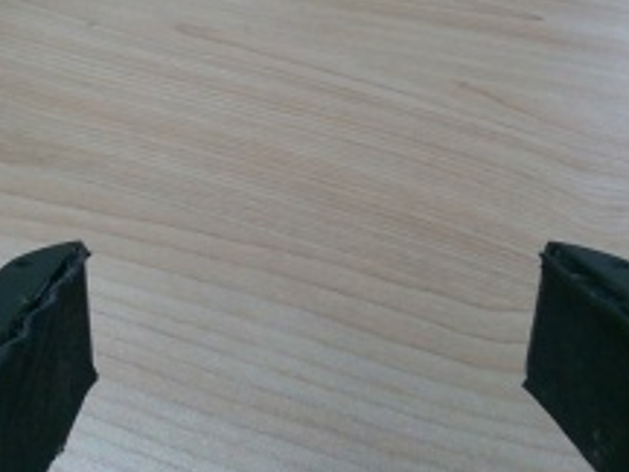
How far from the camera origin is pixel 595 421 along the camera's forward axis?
0.086m

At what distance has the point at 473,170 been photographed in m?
0.212

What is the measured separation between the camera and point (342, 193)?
0.202 metres

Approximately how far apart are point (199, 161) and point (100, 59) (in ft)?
0.234

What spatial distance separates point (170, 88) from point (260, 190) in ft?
0.204

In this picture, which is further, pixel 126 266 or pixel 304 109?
pixel 304 109

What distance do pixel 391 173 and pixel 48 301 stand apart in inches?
5.69

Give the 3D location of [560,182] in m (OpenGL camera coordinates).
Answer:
(0.078, 0.017, -0.211)

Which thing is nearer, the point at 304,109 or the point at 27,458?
the point at 27,458

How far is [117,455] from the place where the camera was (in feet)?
0.471

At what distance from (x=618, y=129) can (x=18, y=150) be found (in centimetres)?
20.6

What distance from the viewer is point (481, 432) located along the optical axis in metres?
0.154

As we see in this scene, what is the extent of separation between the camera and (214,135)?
0.216 meters

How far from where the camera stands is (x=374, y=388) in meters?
0.160

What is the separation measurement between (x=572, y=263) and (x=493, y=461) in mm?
77

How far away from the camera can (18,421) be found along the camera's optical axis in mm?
72

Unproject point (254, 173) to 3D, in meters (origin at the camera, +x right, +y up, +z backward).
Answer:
(-0.020, 0.020, -0.205)

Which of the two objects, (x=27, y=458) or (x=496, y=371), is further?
(x=496, y=371)

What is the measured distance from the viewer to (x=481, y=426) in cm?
15.5

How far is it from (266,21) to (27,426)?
219mm

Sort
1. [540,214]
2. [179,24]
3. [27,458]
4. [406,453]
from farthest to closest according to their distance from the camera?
[179,24], [540,214], [406,453], [27,458]

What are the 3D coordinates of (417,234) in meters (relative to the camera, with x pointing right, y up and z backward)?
(0.030, 0.000, -0.193)

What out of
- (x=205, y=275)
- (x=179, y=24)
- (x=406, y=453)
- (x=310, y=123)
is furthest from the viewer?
(x=179, y=24)
